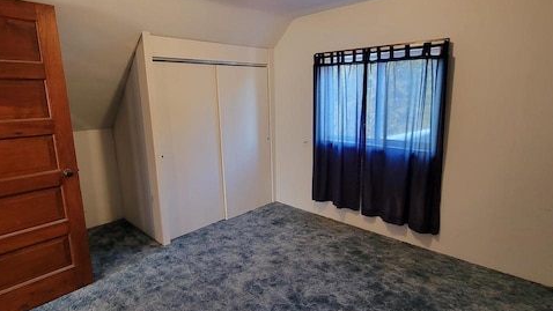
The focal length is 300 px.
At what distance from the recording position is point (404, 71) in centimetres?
257

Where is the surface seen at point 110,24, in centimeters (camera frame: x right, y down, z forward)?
(-130, -103, 233)

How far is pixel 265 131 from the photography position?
3777 mm

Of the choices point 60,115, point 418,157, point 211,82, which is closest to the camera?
point 60,115

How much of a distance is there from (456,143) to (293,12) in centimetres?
201

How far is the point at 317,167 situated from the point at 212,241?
1370mm

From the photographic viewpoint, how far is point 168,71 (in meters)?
2.81

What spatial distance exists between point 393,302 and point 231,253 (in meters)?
1.39

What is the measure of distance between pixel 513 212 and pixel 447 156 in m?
0.60

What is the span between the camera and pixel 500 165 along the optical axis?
91.5 inches

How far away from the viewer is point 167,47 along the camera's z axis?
108 inches

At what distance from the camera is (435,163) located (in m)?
2.55

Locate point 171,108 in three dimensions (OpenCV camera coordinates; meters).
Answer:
(-1.01, -0.46, 2.89)

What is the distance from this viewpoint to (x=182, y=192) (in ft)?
10.2

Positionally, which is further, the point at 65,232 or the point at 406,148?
the point at 406,148

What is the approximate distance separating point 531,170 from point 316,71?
1998mm

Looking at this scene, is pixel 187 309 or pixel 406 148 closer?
pixel 187 309

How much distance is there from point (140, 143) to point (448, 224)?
9.64 ft

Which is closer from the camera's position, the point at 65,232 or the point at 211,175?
the point at 65,232

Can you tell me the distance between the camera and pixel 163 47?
2.72 meters

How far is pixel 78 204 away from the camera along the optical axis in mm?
2219

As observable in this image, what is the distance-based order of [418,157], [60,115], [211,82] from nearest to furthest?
1. [60,115]
2. [418,157]
3. [211,82]

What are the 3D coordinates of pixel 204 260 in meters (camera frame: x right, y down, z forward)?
(-0.64, 0.92, 2.67)
